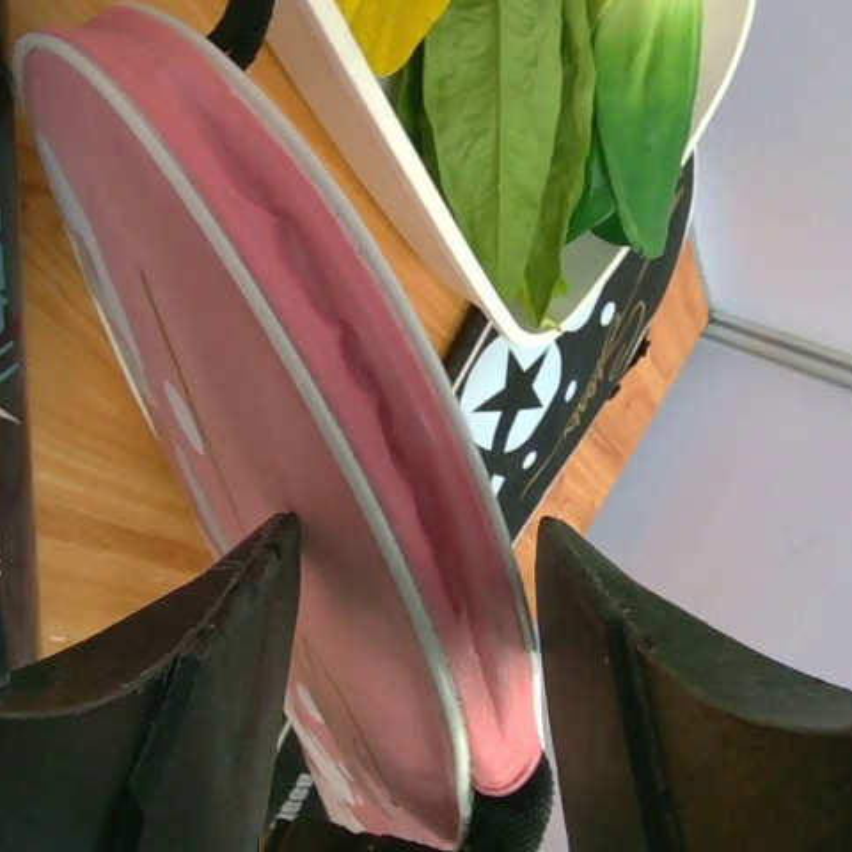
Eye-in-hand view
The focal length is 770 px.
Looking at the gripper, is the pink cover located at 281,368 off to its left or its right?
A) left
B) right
A
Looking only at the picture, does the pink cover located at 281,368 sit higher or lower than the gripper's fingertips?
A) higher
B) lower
A
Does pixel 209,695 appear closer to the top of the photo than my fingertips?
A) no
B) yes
A
